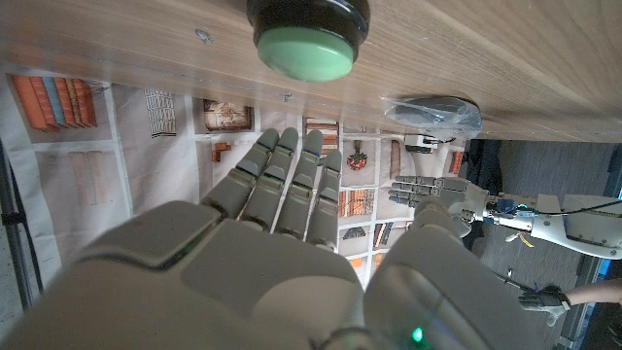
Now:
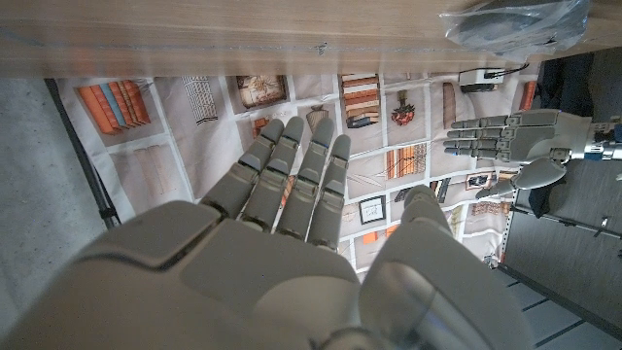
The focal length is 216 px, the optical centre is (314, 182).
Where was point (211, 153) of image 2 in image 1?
[162, 168]
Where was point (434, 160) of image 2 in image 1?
[381, 205]
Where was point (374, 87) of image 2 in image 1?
[334, 133]
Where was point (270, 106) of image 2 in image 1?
[234, 133]
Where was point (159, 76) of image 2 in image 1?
[118, 83]
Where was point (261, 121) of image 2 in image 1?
[223, 145]
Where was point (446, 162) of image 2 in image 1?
[390, 208]
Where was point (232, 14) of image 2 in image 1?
[206, 60]
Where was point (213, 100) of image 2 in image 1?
[174, 117]
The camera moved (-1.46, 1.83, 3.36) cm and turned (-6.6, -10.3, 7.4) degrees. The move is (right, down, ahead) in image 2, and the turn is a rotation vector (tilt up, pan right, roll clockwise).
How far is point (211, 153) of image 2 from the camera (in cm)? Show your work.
Same point in image 1: (162, 168)
Lens distortion: small
Corrected for the turn = (162, 168) rotated by (6.6, 10.3, -7.4) degrees = (211, 161)
Disparity in y = 161 - 153 = 8 px, too small to triangulate
Depth by eye: about 66.3 cm
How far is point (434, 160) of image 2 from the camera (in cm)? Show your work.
Same point in image 1: (381, 205)
Lens distortion: small
Corrected for the turn = (381, 205) rotated by (6.6, 10.3, -7.4) degrees = (427, 169)
Disparity in y = 169 - 160 = 9 px, too small to triangulate
Depth by eye: about 88.2 cm
